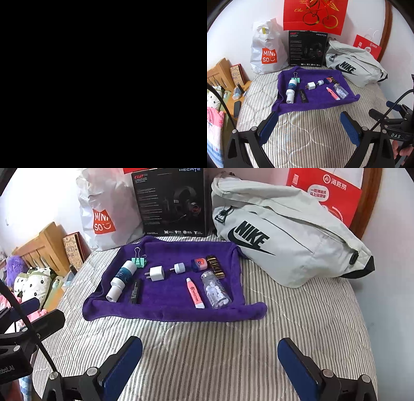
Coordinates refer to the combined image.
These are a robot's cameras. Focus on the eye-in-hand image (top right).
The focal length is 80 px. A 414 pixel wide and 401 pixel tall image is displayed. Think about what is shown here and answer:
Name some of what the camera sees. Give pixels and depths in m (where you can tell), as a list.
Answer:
- white charger [310,85]: 0.353 m
- purple towel [318,101]
- Miniso bag [266,51]: 0.315 m
- black stick [303,95]: 0.331 m
- green binder clip [296,78]: 0.386 m
- grey Nike bag [353,64]: 0.376 m

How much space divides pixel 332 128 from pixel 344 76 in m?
0.321

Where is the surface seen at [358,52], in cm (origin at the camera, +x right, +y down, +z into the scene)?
(28.6, -21.9, 36.2)

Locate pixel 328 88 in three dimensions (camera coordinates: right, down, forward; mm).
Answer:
(89, -6, 369)

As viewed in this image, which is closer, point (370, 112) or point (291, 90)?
point (370, 112)

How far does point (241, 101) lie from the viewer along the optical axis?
0.463m

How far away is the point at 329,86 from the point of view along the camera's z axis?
395 millimetres

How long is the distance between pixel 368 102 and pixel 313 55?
42.3cm

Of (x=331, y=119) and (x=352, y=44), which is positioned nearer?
(x=331, y=119)

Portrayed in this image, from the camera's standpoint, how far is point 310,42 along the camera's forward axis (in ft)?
1.238

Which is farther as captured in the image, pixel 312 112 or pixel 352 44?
pixel 352 44

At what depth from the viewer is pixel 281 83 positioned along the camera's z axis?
34.8cm

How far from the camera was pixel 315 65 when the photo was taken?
0.499 m

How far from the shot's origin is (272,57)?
0.336 m

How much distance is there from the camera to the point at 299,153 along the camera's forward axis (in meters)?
0.195

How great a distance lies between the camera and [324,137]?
0.773ft

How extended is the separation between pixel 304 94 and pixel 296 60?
241 millimetres

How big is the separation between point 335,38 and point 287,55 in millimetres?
339
